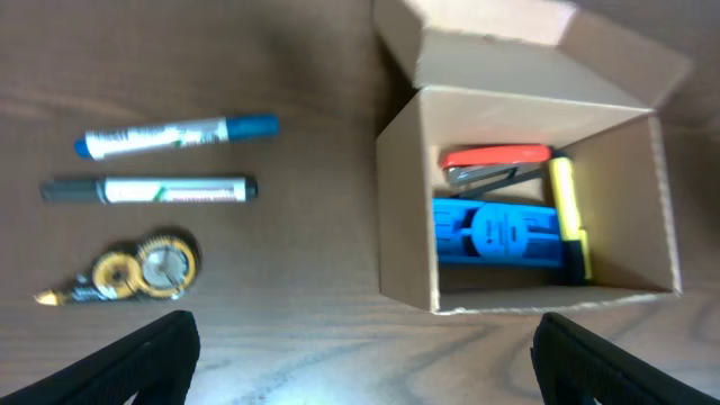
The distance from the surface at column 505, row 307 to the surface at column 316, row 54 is 24.9 cm.
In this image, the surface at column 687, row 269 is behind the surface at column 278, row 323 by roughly 11.0 cm.
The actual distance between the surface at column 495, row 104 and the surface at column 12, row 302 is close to 34.8 cm.
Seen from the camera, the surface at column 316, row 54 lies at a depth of 31.6 cm.
